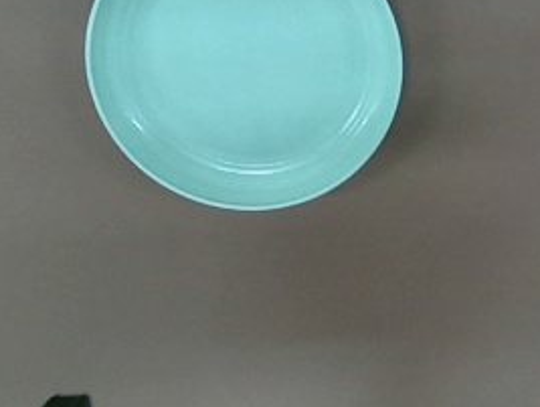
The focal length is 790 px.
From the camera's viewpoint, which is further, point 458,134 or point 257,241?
point 257,241

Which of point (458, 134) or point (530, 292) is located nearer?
point (458, 134)

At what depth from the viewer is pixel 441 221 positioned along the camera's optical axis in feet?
1.836

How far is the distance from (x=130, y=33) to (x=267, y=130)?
0.109m

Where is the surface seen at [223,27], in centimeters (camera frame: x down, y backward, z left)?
(-11.3, -50.4, 2.9)

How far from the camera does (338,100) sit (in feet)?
1.693

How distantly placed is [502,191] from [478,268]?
65mm

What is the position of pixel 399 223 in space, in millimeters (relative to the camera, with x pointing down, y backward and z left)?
(14, -564, -94)

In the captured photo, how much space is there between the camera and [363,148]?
51.4 centimetres

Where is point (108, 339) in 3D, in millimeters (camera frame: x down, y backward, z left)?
(101, -633, 120)

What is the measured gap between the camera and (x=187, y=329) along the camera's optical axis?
62.2 centimetres

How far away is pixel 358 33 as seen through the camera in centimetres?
49.3

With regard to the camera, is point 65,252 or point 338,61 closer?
point 338,61

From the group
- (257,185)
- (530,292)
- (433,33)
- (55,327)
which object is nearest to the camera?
(433,33)

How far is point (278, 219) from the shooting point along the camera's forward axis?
1.873 feet

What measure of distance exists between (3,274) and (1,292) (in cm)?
1.6

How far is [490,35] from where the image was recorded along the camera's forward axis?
0.494 m

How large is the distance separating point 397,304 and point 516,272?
9.2cm

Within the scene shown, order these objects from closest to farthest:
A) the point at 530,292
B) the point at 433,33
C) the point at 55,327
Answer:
the point at 433,33 < the point at 530,292 < the point at 55,327

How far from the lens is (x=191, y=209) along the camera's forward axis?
0.574 meters

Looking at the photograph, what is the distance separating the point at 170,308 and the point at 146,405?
0.313ft

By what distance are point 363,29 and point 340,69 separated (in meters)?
0.032

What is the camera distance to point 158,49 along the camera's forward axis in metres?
0.514
